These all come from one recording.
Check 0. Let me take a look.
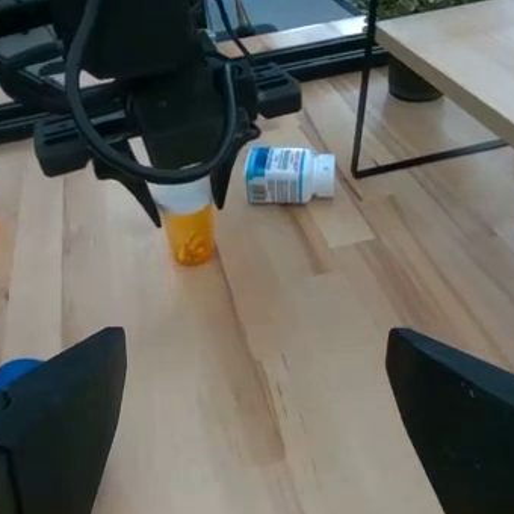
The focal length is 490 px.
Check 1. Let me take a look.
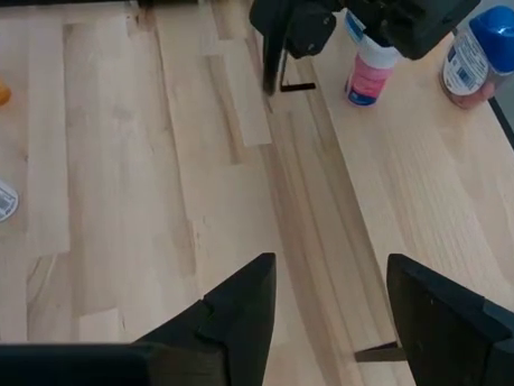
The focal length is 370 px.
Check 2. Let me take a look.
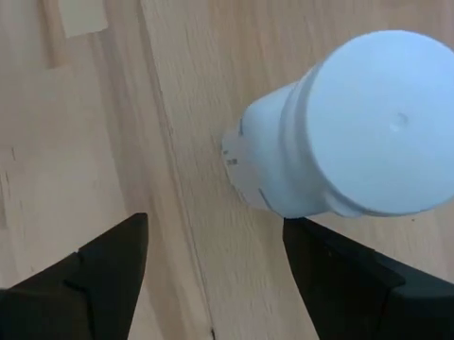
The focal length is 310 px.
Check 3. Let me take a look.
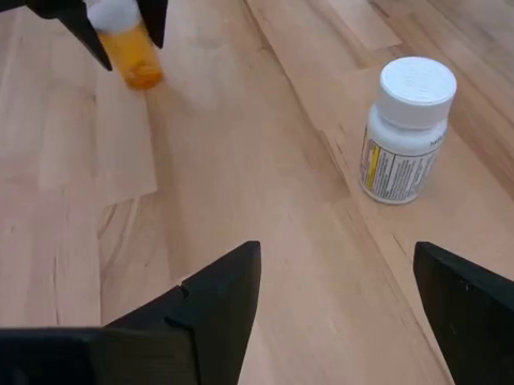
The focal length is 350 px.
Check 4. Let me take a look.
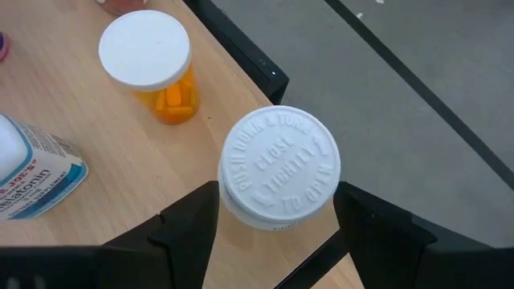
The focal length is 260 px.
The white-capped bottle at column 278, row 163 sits 2.1 cm from the gripper's fingertips.
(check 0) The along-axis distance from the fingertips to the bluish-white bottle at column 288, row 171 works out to 34.9 cm.
